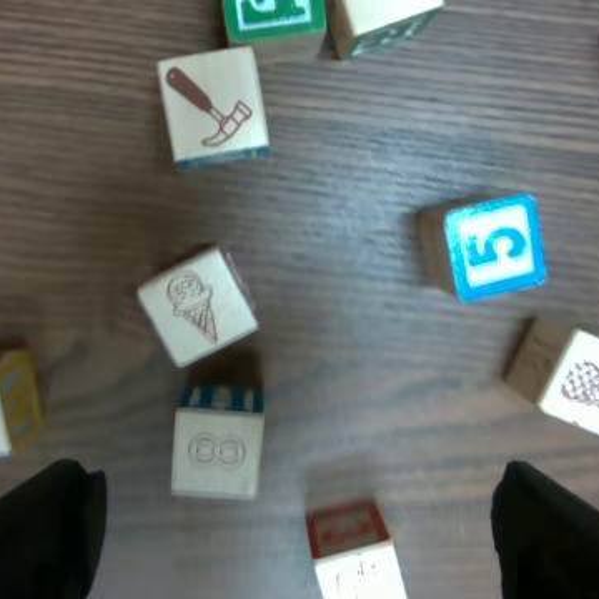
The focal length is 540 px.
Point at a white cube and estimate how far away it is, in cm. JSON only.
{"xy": [579, 375], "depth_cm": 18.3}
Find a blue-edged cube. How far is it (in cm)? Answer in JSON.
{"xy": [483, 243], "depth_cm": 17.4}
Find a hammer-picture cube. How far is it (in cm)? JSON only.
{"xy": [208, 82], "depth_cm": 16.4}
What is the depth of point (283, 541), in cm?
22.3
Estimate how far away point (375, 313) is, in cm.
20.9
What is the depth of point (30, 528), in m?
0.079
